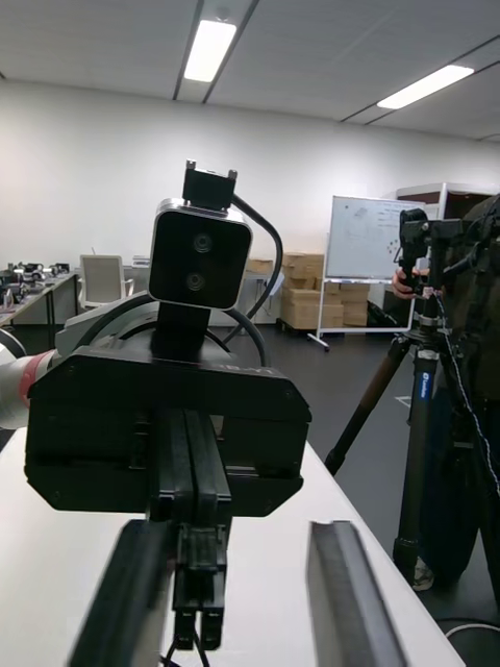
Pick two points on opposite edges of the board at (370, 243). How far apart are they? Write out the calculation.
Physical size: about 91.3 cm
Edge pixels: (367, 277), (375, 199)
Size in pixels = sqrt((375 - 367)^2 + (277 - 199)^2) = 78 px
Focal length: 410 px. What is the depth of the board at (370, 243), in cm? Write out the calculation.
Depth = focal length * physical size / size in pixels = 410 * 91.3 / 78 = 479.9 cm
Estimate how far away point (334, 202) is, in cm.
472.8
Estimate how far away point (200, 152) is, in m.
4.996
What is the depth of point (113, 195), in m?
4.832
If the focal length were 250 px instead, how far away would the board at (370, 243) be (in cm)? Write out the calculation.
Depth = focal length * physical size / size in pixels = 250 * 91.3 / 78 = 292.6 cm
